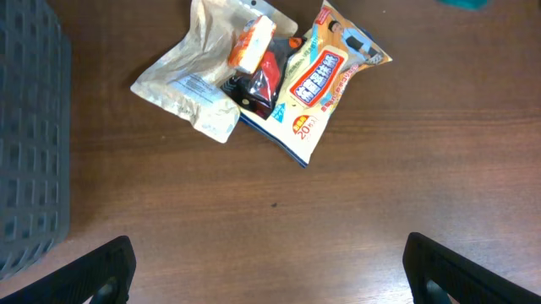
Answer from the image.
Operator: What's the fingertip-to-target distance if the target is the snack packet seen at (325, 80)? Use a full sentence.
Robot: The distance from the fingertips to the snack packet seen at (325, 80) is 334 millimetres.
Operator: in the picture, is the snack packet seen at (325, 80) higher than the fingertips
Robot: Yes.
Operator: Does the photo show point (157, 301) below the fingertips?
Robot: Yes.
